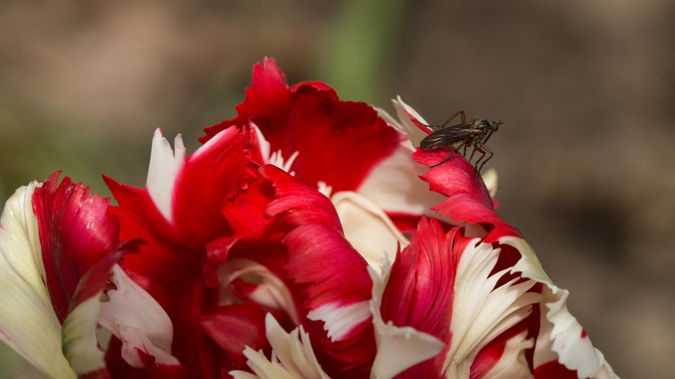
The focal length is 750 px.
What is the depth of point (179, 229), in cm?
8.8
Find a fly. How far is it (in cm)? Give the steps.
Pixel: (462, 137)
Edge pixels: (422, 139), (496, 131)
Size in the image = sqrt((496 - 422)**2 + (139 - 131)**2) = 74 px
Physical size ~ 1.1 cm
Depth = focal length * physical size / size in the image = 750 * 1.1 / 74 = 11.1 cm
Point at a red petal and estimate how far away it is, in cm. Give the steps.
Pixel: (314, 129)
Edge pixels: (246, 98), (382, 160)
Size in the image = sqrt((382 - 246)**2 + (160 - 98)**2) = 149 px
Physical size ~ 2.0 cm
Depth = focal length * physical size / size in the image = 750 * 2.0 / 149 = 10.1 cm
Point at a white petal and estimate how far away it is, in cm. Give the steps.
Pixel: (136, 321)
Edge pixels: (112, 270), (166, 364)
Size in the image = sqrt((166 - 112)**2 + (364 - 270)**2) = 108 px
Physical size ~ 1.2 cm
Depth = focal length * physical size / size in the image = 750 * 1.2 / 108 = 8.3 cm
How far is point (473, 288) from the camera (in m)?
0.08
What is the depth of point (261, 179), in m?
0.09
